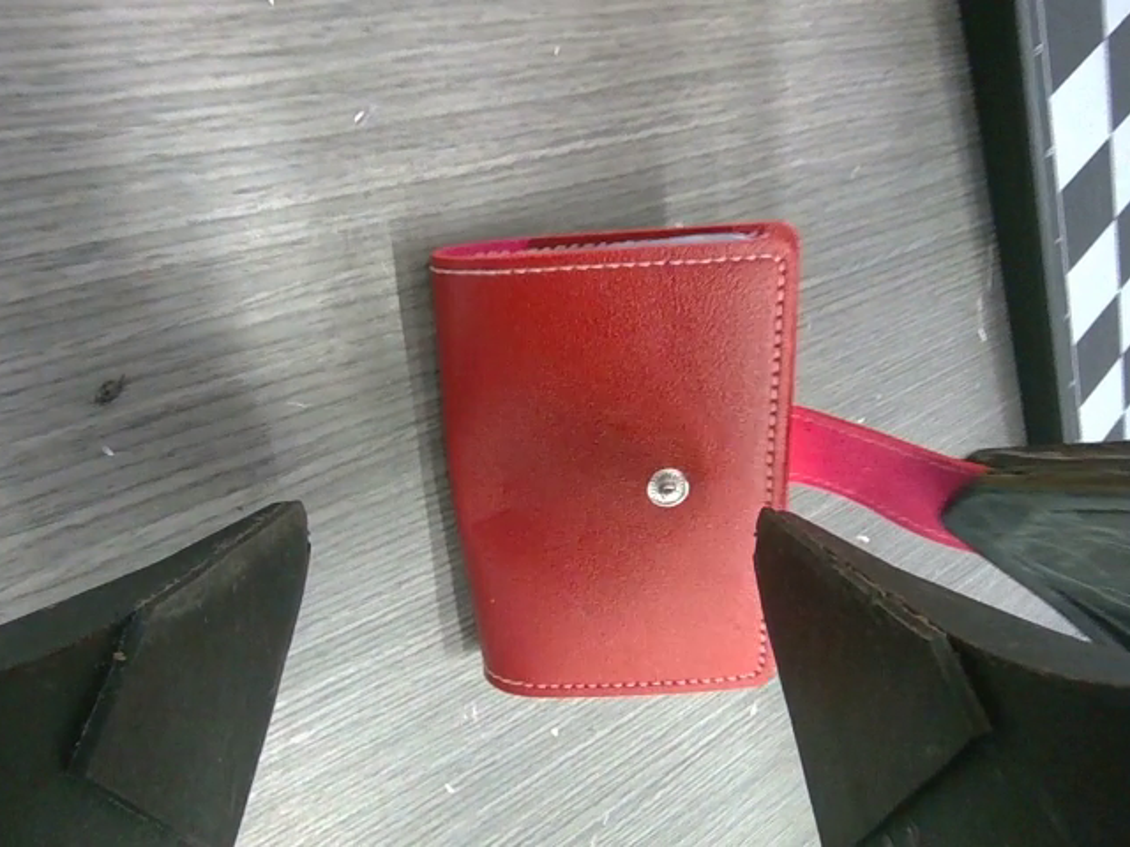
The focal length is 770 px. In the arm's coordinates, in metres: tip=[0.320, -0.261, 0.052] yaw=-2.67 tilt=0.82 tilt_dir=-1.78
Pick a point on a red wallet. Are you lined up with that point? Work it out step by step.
Red wallet: pixel (617, 334)
Going straight down, the gripper lands at: (468, 486)
Error right in the picture ≈ 0.023 m
Error up in the picture ≈ 0.034 m
Picture right, in the arm's axes = (cos(yaw), sin(yaw)) = (cos(-2.67), sin(-2.67)) = (-0.891, -0.454)
Picture up, in the arm's axes = (-sin(yaw), cos(yaw)) = (0.454, -0.891)
Move = error right · picture right + error up · picture up = 0.023 · (-0.891, -0.454) + 0.034 · (0.454, -0.891) = (-0.005, -0.041) m
Goal = tip + move = (0.320, -0.261) + (-0.005, -0.041) = (0.315, -0.302) m
Distance to move = √((-0.005)² + (-0.041)²) = 0.041 m
Lined up (within 0.02 m)? 0.041 ≥ 0.02, so no
